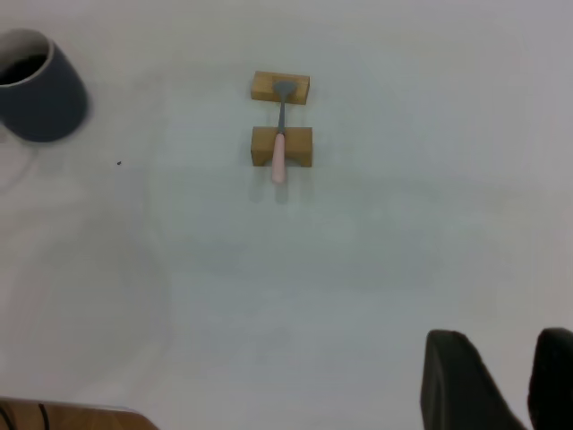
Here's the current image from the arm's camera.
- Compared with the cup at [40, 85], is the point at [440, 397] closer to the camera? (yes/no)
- yes
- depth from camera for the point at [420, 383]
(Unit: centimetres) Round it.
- Close to 45 centimetres.
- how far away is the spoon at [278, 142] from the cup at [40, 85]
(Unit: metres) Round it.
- Straight line: 0.22 metres.
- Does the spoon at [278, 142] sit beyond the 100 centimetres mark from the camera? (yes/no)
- no
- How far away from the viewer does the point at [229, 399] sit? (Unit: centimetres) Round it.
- 45 centimetres or so.
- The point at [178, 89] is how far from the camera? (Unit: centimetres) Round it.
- It's roughly 60 centimetres from the lens.
